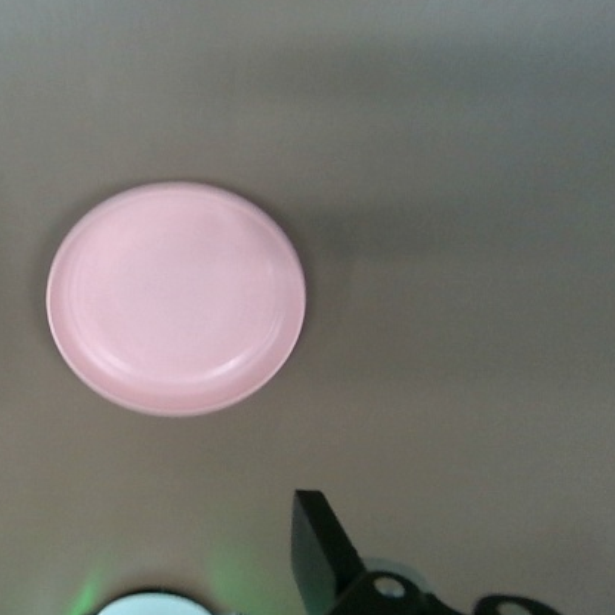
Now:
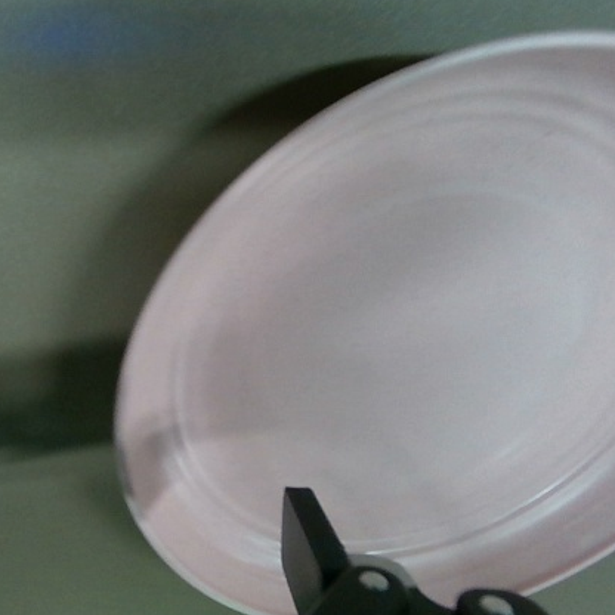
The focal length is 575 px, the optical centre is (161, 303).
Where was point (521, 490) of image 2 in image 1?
[226, 357]
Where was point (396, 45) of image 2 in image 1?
[150, 175]
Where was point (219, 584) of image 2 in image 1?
[90, 376]
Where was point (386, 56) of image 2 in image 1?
[147, 178]
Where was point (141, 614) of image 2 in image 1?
[64, 400]
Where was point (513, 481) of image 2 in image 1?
[222, 352]
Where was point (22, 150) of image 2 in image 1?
[25, 198]
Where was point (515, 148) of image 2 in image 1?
[195, 213]
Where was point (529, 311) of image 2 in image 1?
[215, 275]
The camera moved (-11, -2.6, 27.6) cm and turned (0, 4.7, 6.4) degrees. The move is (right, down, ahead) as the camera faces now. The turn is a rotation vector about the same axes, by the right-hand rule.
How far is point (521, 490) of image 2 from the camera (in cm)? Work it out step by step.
Match in image 1: (226, 357)
Lens distortion: small
Without the rotation = (226, 357) rotated by (0, -4.7, -6.4) degrees = (184, 352)
Parallax in x = 184 - 521 = -337 px
Pixels from centre = 184 - 161 = 23 px
Depth = (focal length * move right - pixels from centre * move ahead) / parallax = (575 * (-11) - 23 * 27.6) / (-337) = (-6325 - 634.8) / (-337) = -6959.8 / (-337) = 20.7 cm
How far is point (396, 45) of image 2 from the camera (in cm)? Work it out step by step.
Match in image 1: (150, 175)
Lens distortion: small
Without the rotation = (150, 175) rotated by (0, -4.7, -6.4) degrees = (88, 179)
Parallax in x = 88 - 396 = -308 px
Pixels from centre = 88 - 161 = -73 px
Depth = (focal length * move right - pixels from centre * move ahead) / parallax = (575 * (-11) - (-73) * 27.6) / (-308) = (-6325 - (-2014.8)) / (-308) = -4310.2 / (-308) = 14.0 cm
